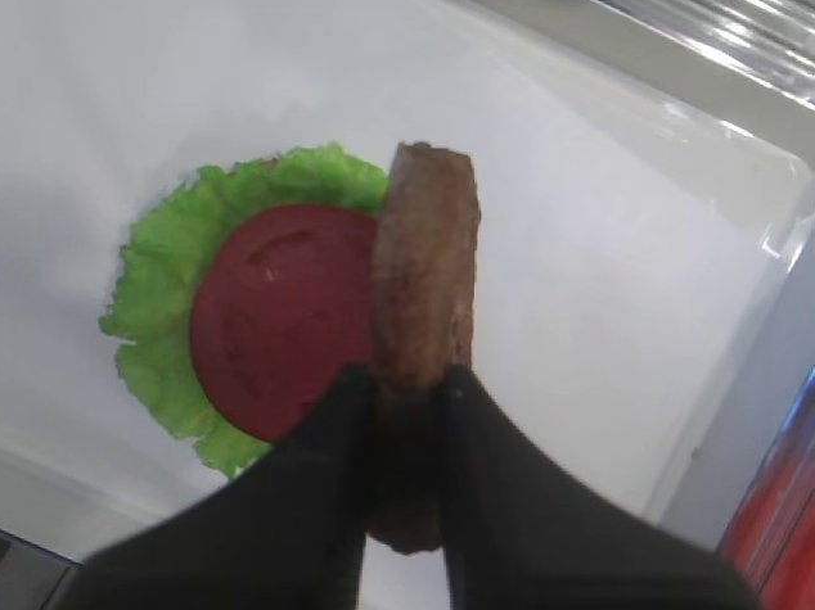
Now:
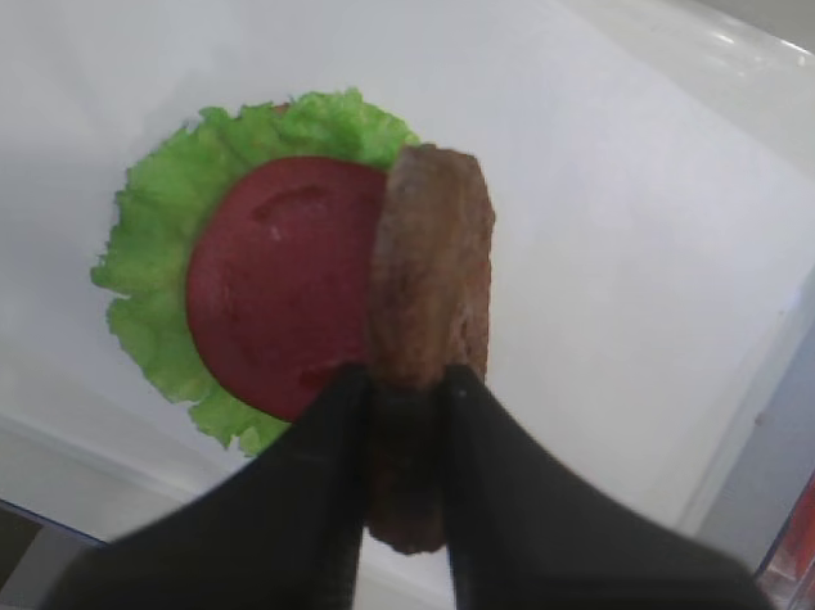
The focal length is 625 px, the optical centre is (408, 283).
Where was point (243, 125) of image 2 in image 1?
[237, 179]
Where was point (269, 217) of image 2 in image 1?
[263, 261]
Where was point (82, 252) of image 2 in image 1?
[90, 303]
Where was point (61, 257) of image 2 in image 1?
[69, 309]
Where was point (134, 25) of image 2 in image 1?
[133, 95]
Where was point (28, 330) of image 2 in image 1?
[39, 380]
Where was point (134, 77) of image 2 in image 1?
[134, 142]
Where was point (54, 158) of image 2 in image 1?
[62, 218]
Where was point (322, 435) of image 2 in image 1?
on the gripper
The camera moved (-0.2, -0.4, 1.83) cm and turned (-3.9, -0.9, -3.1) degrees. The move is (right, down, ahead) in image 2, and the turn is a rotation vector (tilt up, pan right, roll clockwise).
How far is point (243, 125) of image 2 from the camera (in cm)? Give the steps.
In image 1: (237, 179)
Lens distortion: small
Without the rotation = (237, 179) rotated by (3.9, 0.9, 3.1) degrees = (252, 126)
Parallax in x = 252 - 243 = 9 px, too small to triangulate
Estimated depth ≈ 18.8 cm
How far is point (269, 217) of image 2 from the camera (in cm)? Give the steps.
In image 1: (263, 261)
Lens distortion: small
Without the rotation = (263, 261) rotated by (3.9, 0.9, 3.1) degrees = (275, 211)
Parallax in x = 275 - 269 = 6 px, too small to triangulate
Estimated depth ≈ 18.6 cm
